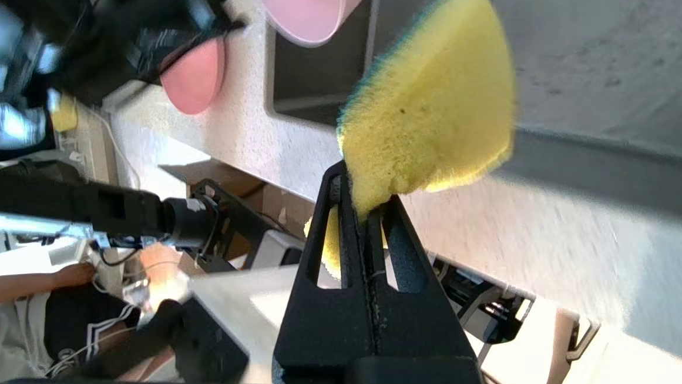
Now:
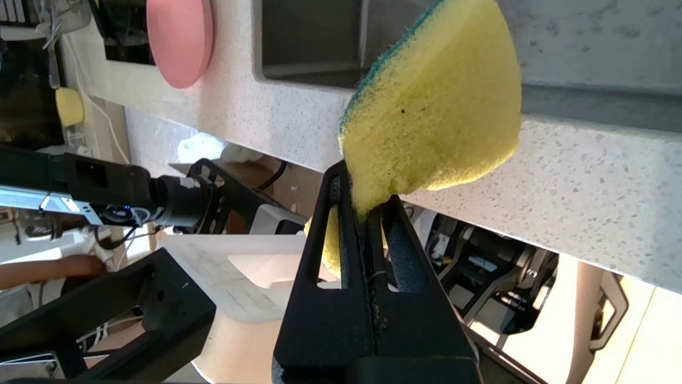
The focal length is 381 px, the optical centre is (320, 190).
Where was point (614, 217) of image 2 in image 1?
[603, 280]
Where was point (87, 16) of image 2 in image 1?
hidden
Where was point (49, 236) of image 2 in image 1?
[40, 242]
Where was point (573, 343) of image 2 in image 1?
[552, 352]
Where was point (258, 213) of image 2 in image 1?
[265, 238]
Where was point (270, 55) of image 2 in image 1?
[280, 91]
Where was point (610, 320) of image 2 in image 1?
[586, 333]
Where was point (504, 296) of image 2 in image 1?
[488, 306]
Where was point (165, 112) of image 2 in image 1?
[169, 131]
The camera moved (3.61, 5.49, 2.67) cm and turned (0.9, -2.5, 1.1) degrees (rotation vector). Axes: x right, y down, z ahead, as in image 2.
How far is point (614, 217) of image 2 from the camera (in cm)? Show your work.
Match in image 1: (603, 280)
Lens distortion: small
Without the rotation = (603, 280) rotated by (-0.9, 2.5, -1.1) degrees = (633, 284)
Disparity in y = 284 - 217 = 67 px
Pixels from centre = 284 - 190 = 94 px
Depth = (focal length * move down - pixels from centre * move ahead) / disparity = (381 * 5.49 - 94 * 2.67) / 67 = (2091.69 - 250.98) / 67 = 1840.71 / 67 = 27.5 cm
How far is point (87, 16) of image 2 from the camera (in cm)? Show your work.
Match in image 1: hidden, so can't triangulate
Depth by eye: about 98.6 cm
